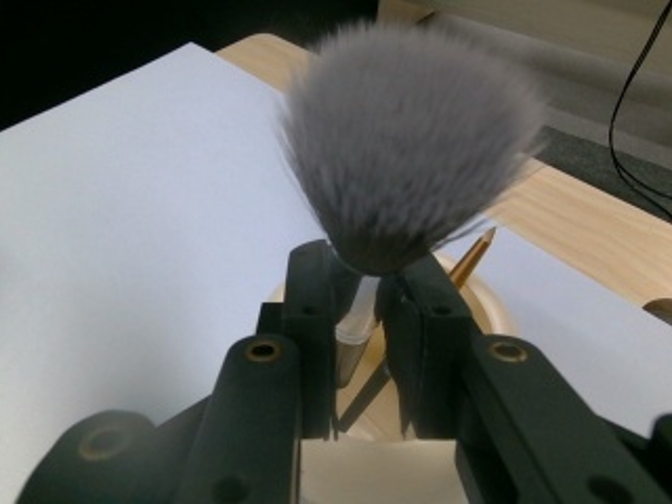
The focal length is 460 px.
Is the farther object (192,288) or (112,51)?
(112,51)

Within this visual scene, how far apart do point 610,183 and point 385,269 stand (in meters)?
1.410

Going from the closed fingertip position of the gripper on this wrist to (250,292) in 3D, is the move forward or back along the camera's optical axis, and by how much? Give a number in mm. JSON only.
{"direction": "forward", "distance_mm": 187}

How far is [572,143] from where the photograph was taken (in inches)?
54.08

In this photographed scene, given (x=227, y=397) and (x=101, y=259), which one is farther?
(x=101, y=259)

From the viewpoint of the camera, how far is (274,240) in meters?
0.327

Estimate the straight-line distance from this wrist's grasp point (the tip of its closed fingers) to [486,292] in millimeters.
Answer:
83

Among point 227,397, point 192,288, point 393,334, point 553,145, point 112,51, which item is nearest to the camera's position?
point 227,397

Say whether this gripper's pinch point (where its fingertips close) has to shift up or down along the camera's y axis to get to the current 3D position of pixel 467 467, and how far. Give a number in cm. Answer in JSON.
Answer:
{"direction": "down", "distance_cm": 2.8}

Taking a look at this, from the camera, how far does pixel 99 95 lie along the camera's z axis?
46.9cm

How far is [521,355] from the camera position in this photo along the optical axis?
0.236ft

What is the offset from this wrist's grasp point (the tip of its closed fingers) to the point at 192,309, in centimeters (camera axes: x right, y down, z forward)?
(-9.7, 3.1, 18.0)

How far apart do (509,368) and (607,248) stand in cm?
31.2

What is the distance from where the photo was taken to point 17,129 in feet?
1.439

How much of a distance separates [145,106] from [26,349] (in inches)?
10.58

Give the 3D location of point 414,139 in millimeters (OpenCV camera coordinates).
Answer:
(12, -17, 70)

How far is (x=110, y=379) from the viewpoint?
0.867 ft

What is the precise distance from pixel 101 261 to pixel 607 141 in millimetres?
1460

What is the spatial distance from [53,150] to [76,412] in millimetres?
272

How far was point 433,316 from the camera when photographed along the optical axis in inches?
2.96

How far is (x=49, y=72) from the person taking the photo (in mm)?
723

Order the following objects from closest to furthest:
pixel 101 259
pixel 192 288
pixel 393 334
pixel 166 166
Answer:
1. pixel 393 334
2. pixel 192 288
3. pixel 101 259
4. pixel 166 166

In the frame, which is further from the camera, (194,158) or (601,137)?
(601,137)

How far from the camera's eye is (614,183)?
126.7 cm

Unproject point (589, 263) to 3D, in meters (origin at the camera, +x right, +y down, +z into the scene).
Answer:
(0.176, 0.008, 0.325)

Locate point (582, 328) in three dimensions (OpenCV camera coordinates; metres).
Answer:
(0.143, 0.045, 0.271)

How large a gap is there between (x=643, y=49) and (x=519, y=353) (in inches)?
54.77
